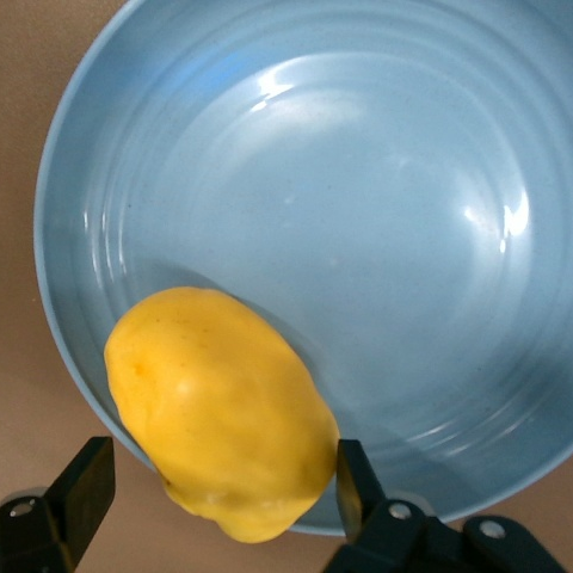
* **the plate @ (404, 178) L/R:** Right.
